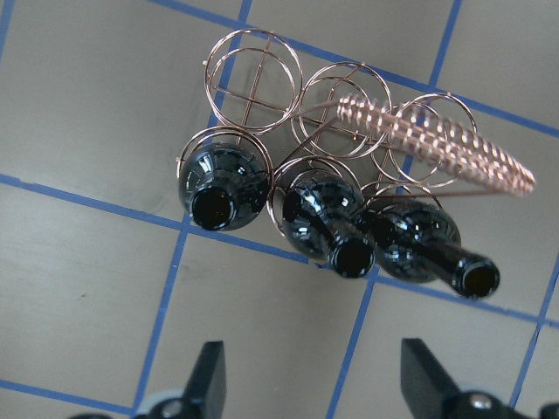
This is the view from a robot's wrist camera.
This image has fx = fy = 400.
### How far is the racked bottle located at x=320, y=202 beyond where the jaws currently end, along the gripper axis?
15.9 cm

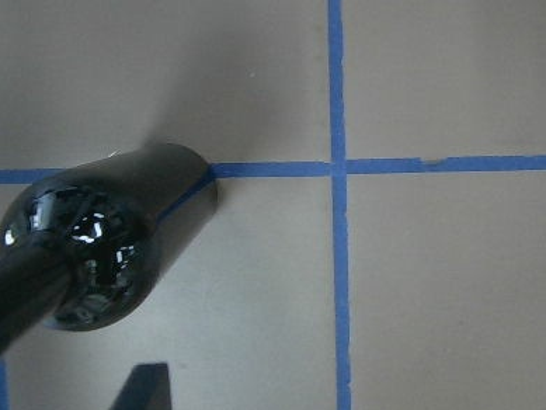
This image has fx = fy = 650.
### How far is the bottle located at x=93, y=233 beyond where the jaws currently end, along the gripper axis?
10.8 cm

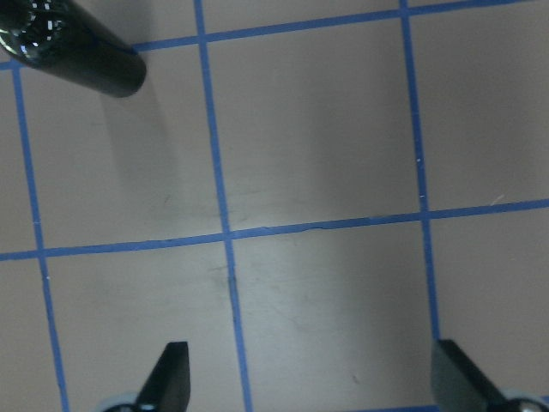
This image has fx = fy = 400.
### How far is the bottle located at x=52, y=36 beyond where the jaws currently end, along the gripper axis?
18.4 cm

